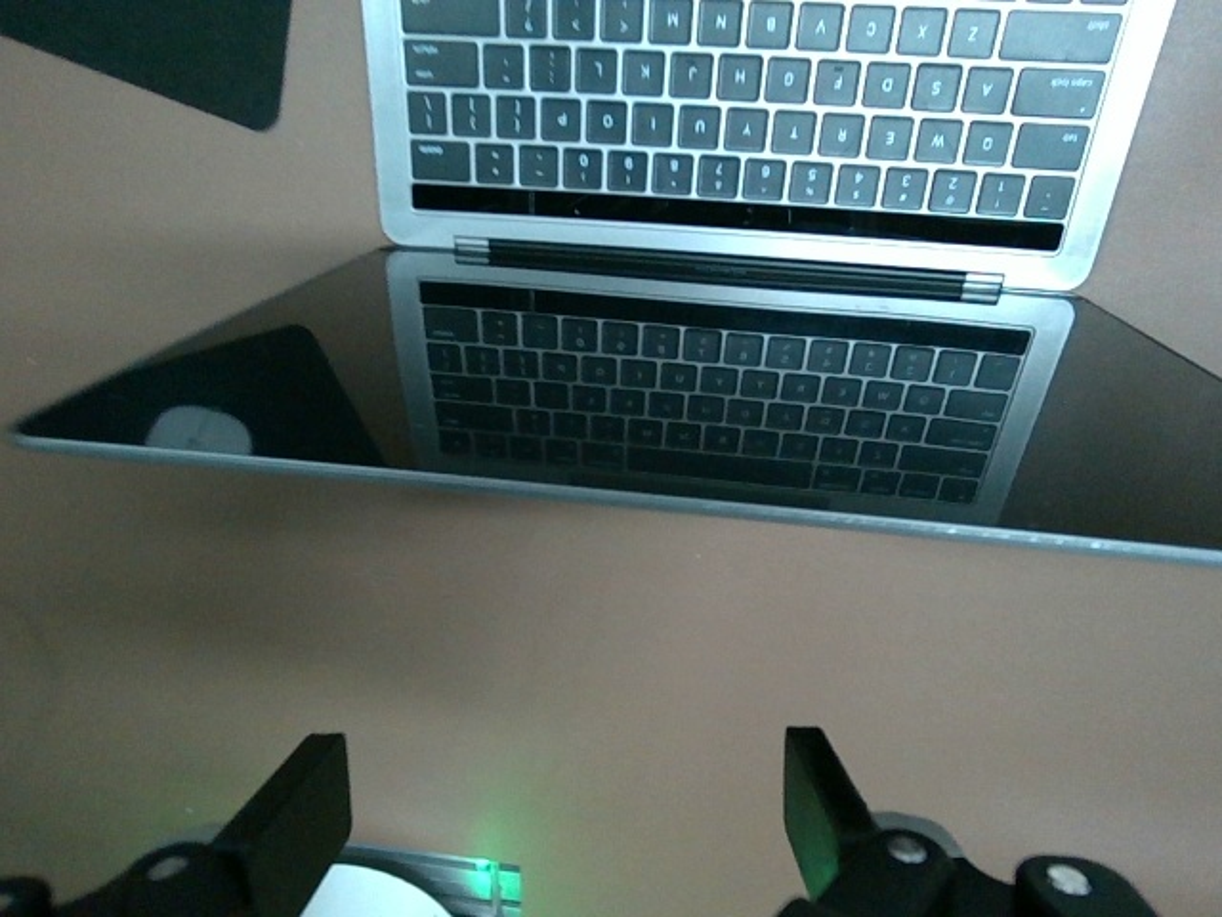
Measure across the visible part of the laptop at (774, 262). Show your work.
Actual size ≈ 29.6 cm
Opposite edges: (388, 262), (1091, 262)
Apparent size = 1091 - 388 = 703 px
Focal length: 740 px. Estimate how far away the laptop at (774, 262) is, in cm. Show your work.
Depth = focal length × actual size / apparent size = 740 × 29.6 / 703 = 31.2 cm
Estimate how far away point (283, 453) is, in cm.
17.3
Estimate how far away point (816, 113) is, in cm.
29.1
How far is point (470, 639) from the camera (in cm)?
42.7
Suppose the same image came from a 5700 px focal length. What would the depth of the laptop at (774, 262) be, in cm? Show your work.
Depth = focal length × actual size / apparent size = 5700 × 29.6 / 703 = 240.0 cm
